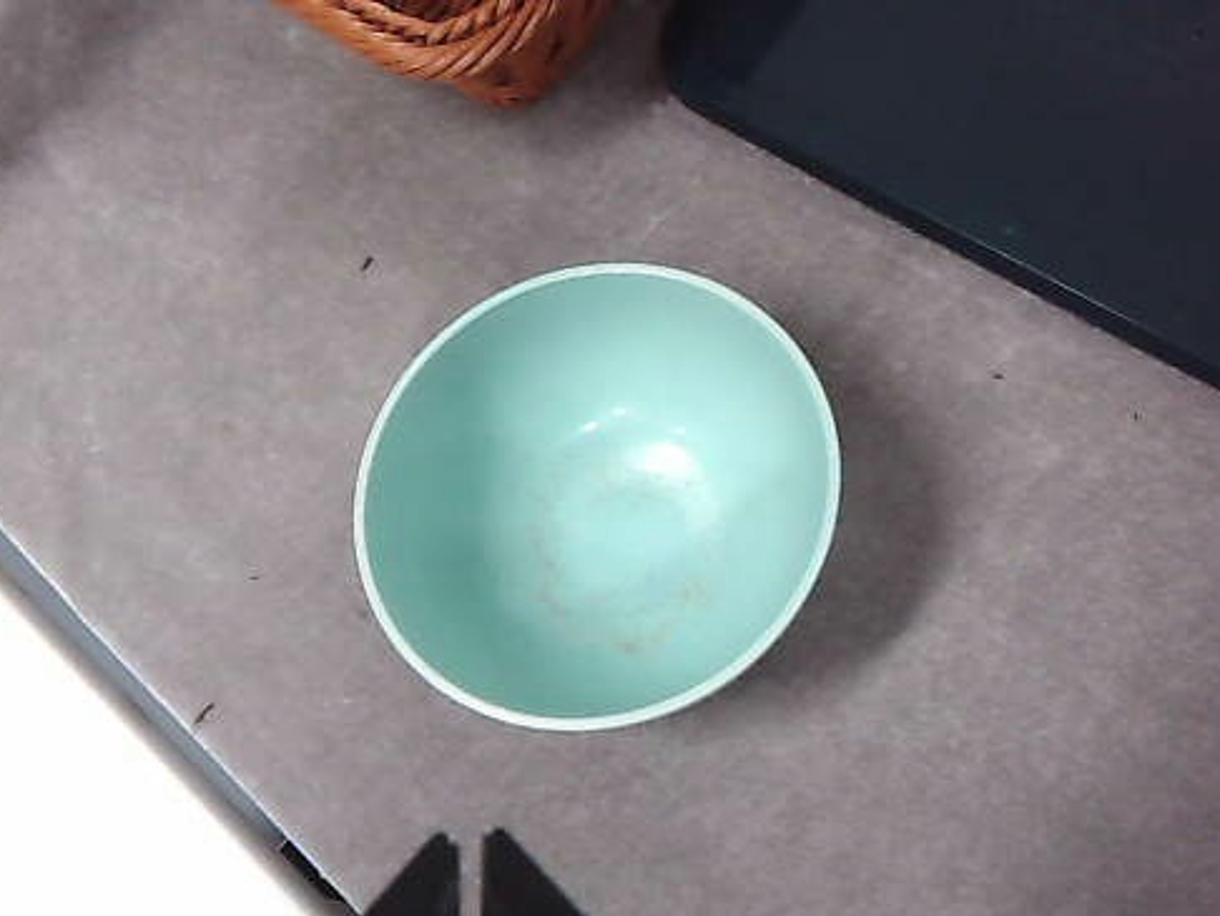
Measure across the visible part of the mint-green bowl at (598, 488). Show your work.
Actual size ≈ 11.9 cm
Opposite edges: (355, 496), (837, 496)
Size in pixels = 837 − 355 = 482 px
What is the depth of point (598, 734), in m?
0.32
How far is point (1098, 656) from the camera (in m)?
0.28
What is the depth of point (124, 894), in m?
0.35
